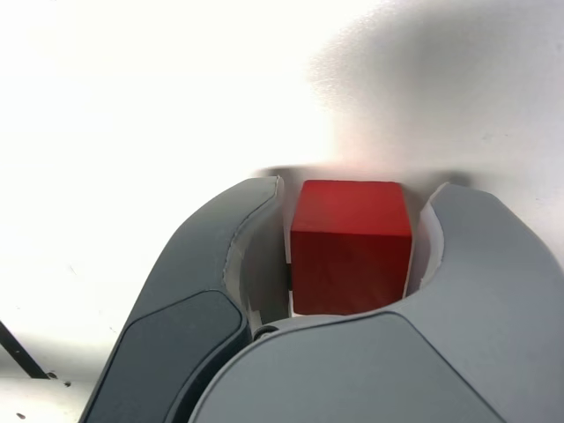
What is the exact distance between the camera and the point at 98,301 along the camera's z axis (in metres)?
0.218

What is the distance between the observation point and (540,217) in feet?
0.454

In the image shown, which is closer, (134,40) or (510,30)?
(510,30)

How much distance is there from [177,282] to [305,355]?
0.121ft

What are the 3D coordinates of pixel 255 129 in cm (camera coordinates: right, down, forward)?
(-1.0, -3.4, 14.1)

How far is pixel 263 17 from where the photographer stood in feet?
0.392

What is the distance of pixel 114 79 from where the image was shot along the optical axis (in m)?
0.140

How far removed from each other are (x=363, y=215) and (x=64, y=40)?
5.33 inches

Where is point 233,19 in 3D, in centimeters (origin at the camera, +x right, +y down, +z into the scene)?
(-1.6, -6.8, 12.1)

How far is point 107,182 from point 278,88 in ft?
0.321

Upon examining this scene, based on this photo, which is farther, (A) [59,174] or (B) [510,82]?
(A) [59,174]

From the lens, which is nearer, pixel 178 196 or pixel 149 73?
pixel 149 73

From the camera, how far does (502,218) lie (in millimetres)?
84

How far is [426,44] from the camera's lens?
115 millimetres

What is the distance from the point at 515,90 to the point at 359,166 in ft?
0.193

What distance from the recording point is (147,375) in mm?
61

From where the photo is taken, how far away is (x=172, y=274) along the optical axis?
0.082 m

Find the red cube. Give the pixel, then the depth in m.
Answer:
(352,247), 0.114 m
